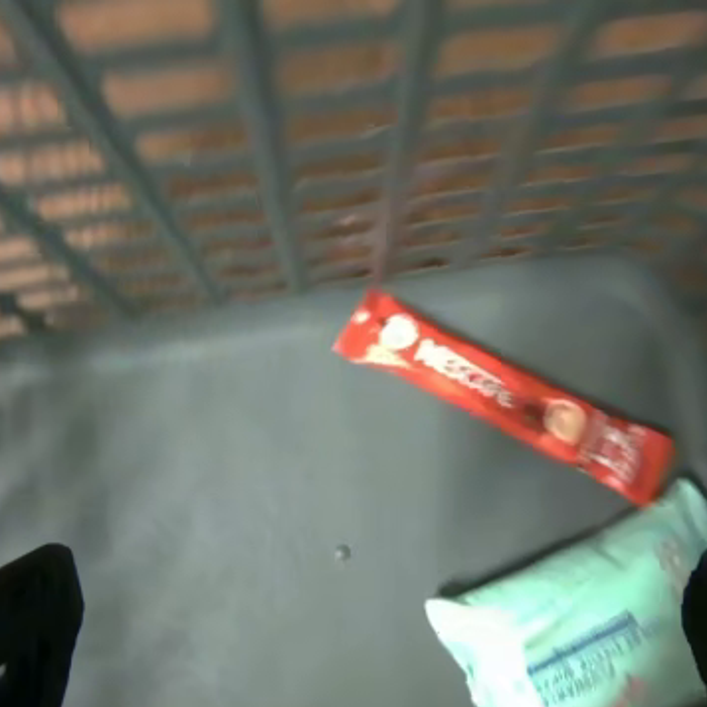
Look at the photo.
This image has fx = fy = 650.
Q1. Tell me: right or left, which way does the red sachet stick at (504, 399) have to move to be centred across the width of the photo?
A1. Left

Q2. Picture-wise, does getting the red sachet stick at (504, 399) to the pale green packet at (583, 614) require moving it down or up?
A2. Down

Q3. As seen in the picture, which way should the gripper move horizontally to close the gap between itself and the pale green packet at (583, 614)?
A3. Right

